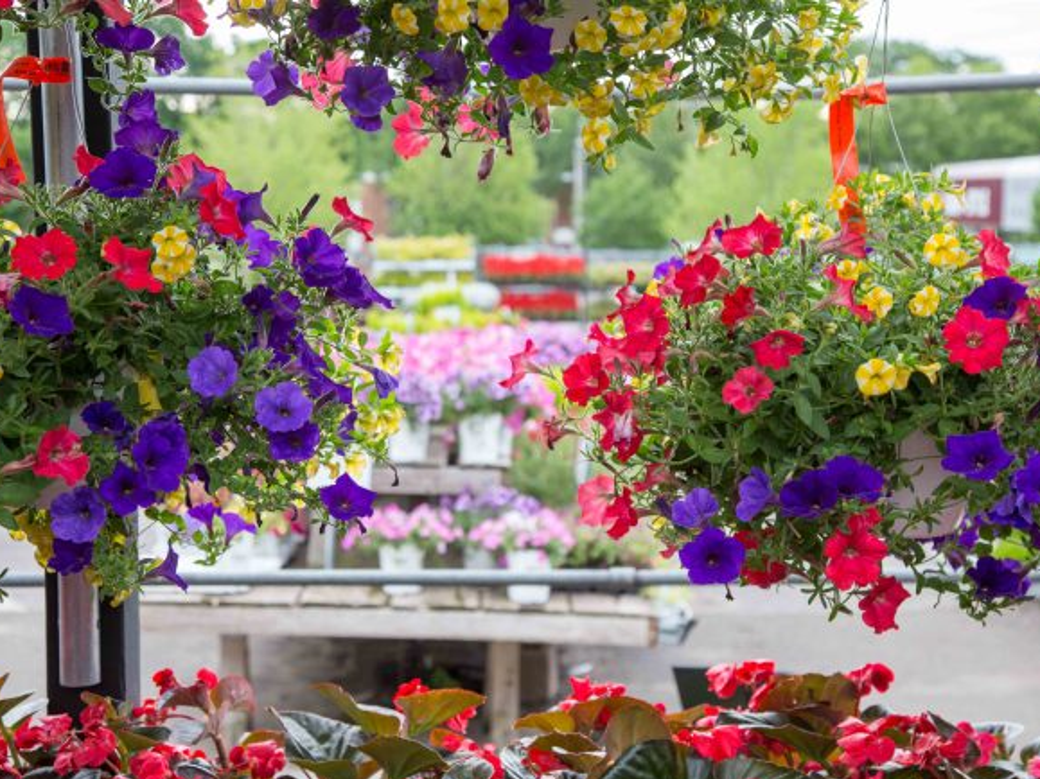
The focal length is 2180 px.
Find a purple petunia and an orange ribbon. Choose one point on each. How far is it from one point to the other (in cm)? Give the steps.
Purple petunia: at (976, 455), depth ≈ 201.6 cm
Orange ribbon: at (850, 146), depth ≈ 229.6 cm
Difference across the image ≈ 32.7 cm
Depth difference = 229.6 − 201.6 = 28.0 cm
Distance = √(difference across the image² + depth difference²) = √(32.7² + 28.0²) = 43.0 cm
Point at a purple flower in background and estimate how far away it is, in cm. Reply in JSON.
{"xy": [162, 453], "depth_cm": 198.7}
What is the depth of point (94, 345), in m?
1.999
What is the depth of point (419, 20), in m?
2.038
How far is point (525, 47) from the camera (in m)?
1.969
